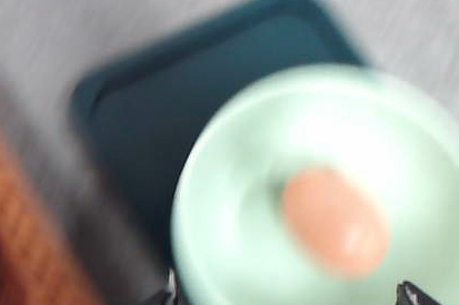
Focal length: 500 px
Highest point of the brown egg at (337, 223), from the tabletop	17 millimetres
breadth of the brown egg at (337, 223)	42 millimetres
